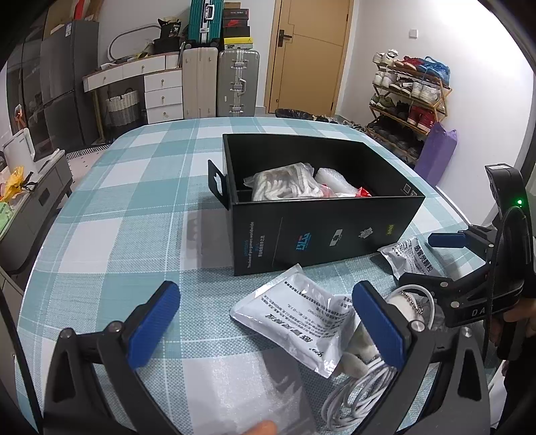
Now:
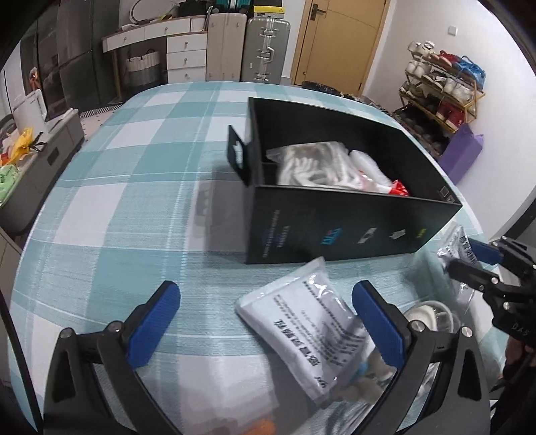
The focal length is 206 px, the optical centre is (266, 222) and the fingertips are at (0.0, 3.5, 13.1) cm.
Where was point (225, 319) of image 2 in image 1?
[222, 323]
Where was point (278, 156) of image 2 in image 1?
[253, 183]
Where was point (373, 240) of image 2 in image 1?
[343, 242]
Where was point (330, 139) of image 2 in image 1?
[297, 161]
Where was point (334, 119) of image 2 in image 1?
[302, 144]
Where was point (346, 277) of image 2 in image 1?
[326, 278]
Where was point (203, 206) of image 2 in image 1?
[193, 232]
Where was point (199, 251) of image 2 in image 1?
[193, 270]
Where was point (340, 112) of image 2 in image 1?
[308, 137]
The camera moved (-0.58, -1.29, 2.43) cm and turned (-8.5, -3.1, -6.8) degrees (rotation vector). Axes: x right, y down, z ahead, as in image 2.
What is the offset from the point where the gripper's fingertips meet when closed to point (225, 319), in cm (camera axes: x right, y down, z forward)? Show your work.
Same point in image 1: (222, 323)
Lens distortion: large, but it mostly cancels out here
Without the rotation = (222, 323) rotated by (8.5, 3.1, 6.8) degrees = (227, 282)
Shift in y = 282 - 319 = -37 px
Pixels from centre = 282 - 222 = 60 px
Depth = (focal length * move down - pixels from centre * move ahead) / shift = (206 * (-1.29) - 60 * 2.43) / (-37) = (-265.74 - 145.8) / (-37) = -411.54 / (-37) = 11.1 cm
Right of the camera ~ -2.4 cm
Down from the camera ~ 5.7 cm
From the fingertips = (right, down, depth) - fingertips = (-2.4, 5.7, 11.1) - (0.0, 3.5, 13.1) = (-2.4, 2.2, -2.0) cm
Is that point where the fingertips would close? maybe
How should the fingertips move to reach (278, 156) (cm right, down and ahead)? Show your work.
Same point in image 1: (253, 183)
Lens distortion: small
Without the rotation = (253, 183) rotated by (8.5, 3.1, 6.8) degrees = (271, 150)
Shift in x = 271 - 278 = -7 px, too small to triangulate
Estimated depth ~ 16.6 cm
Right of the camera ~ 0.9 cm
Down from the camera ~ -5.5 cm
From the fingertips = (right, down, depth) - fingertips = (0.9, -5.5, 16.6) - (0.0, 3.5, 13.1) = (0.9, -9.0, 3.5) cm
Is that point where the fingertips would close? no
